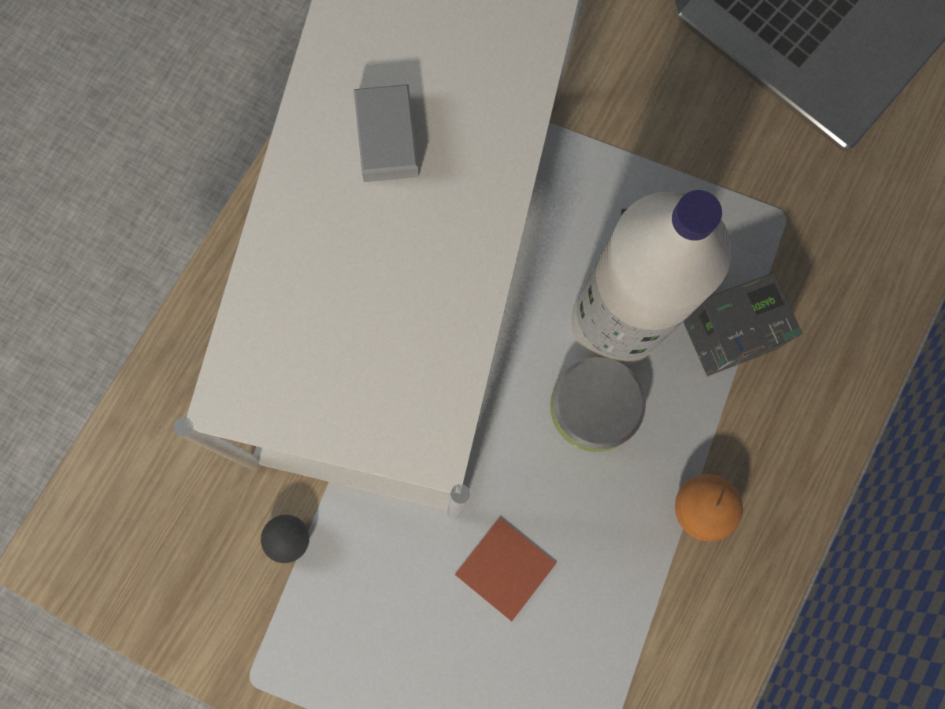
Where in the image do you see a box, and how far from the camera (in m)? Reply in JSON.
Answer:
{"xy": [742, 324], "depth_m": 0.885}

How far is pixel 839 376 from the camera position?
0.955 m

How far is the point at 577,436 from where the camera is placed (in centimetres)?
89.8

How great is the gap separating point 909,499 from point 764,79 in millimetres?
707

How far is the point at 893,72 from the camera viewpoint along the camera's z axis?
1008mm

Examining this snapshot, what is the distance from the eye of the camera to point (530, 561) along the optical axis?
906 mm

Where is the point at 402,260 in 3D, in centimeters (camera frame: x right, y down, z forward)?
(-4.8, -6.5, 68.8)

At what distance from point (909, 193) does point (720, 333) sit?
0.284 m

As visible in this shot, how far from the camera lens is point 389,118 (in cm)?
68.7

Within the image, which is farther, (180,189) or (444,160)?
(180,189)

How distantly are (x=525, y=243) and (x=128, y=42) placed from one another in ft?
3.589

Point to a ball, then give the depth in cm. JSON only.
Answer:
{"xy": [285, 539], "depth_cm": 86.4}

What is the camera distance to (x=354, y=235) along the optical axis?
690 millimetres

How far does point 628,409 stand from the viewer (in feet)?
2.968

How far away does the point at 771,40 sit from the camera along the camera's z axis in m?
1.010

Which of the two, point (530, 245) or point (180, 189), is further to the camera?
point (180, 189)

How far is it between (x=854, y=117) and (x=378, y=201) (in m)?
0.556

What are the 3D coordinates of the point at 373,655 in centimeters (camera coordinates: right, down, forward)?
(-8.8, 26.9, 88.8)

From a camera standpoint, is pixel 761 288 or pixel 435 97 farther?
pixel 761 288
